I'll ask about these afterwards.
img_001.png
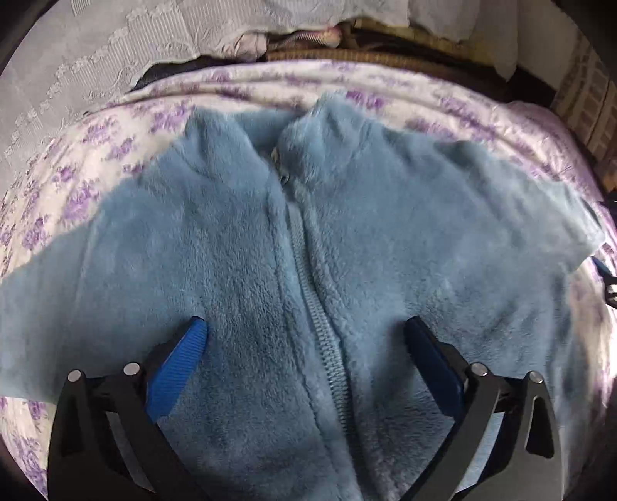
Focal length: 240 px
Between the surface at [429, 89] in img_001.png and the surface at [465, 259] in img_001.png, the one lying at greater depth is the surface at [429, 89] in img_001.png.
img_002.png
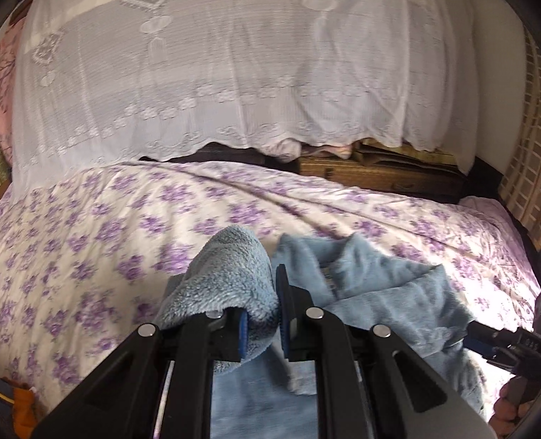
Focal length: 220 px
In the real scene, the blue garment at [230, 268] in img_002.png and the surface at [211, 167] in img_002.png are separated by 47.5 cm, point to point.
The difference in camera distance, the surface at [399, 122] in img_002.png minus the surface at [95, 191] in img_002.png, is 8.1 cm.
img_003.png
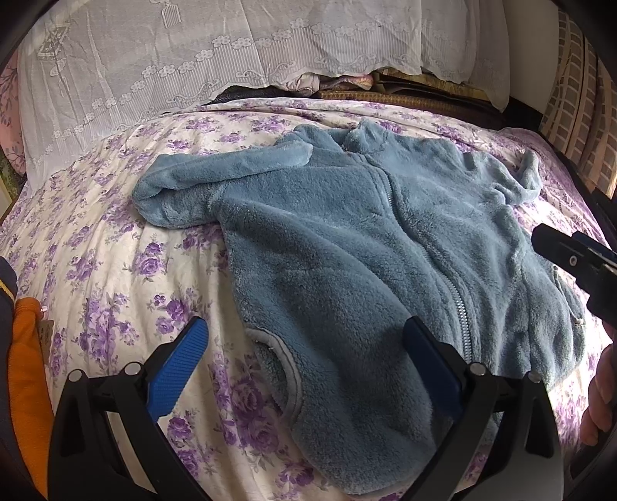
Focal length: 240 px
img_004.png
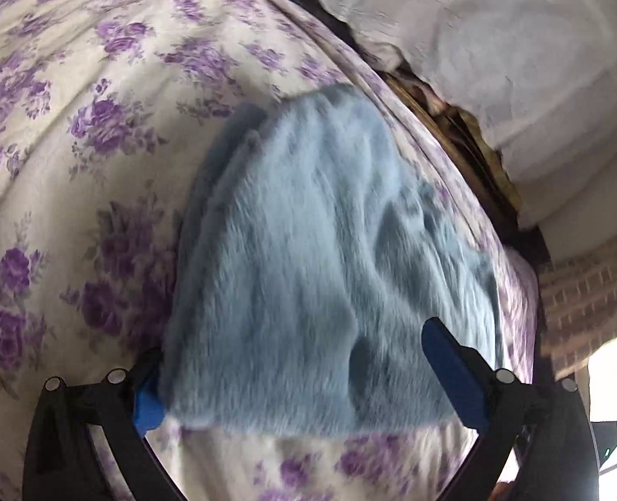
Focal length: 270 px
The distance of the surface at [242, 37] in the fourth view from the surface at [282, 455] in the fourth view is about 32.8 cm.
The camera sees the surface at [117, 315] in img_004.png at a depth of 8.0 cm.
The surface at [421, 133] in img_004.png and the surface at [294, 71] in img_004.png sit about 20.2 cm from each other.
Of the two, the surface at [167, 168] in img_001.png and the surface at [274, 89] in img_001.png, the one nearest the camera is the surface at [167, 168] in img_001.png.
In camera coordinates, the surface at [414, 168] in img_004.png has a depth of 31.2 cm.
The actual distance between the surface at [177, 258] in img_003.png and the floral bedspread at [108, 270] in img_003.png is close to 8.1 cm.
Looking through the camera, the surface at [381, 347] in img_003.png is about 10.9 cm away.
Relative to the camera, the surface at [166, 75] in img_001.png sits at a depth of 34.7 cm.
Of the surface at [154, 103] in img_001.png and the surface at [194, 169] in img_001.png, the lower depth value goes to the surface at [194, 169] in img_001.png.
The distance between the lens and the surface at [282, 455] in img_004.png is 9.7 cm.
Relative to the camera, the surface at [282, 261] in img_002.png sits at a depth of 28.7 cm.
